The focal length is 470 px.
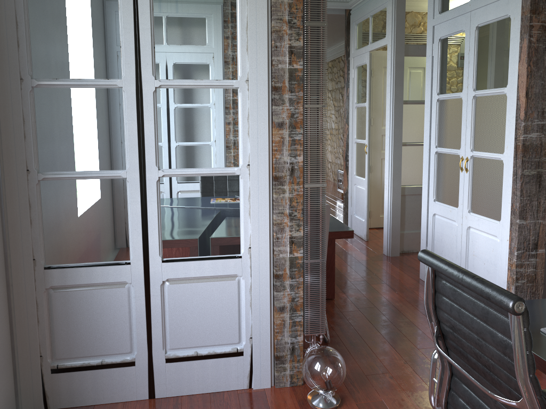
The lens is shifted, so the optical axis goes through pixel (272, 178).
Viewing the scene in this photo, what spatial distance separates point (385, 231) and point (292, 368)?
2.71 meters

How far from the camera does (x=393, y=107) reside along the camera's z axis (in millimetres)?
4743

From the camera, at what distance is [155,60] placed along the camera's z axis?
225cm

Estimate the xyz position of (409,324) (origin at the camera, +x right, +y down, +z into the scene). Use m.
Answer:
(0.95, 1.02, 3.29)

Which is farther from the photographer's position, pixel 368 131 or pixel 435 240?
pixel 368 131

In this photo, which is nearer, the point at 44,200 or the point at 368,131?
the point at 44,200

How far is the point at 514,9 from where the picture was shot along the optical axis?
115 inches

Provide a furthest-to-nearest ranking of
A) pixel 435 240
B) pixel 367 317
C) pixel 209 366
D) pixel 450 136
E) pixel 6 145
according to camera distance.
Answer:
pixel 435 240, pixel 450 136, pixel 367 317, pixel 209 366, pixel 6 145

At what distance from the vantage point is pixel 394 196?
4847 millimetres

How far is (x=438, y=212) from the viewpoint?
391 centimetres

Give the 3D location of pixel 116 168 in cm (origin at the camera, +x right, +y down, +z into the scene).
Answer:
(-75, -5, 227)

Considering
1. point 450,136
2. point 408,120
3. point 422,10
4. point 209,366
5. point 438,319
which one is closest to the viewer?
point 438,319

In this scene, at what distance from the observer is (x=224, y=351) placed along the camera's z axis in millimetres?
2461

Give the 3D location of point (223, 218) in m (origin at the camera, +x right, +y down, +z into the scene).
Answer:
(-0.25, 0.21, 2.39)

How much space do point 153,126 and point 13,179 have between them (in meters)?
0.68

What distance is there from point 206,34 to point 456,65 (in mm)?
2183

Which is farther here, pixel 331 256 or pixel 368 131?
pixel 368 131

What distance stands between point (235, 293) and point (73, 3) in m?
1.60

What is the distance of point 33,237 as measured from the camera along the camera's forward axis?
2231 millimetres

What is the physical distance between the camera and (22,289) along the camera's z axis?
2238 mm

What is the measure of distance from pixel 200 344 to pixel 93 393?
0.58 m

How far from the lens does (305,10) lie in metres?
2.28

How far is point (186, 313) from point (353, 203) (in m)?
3.84
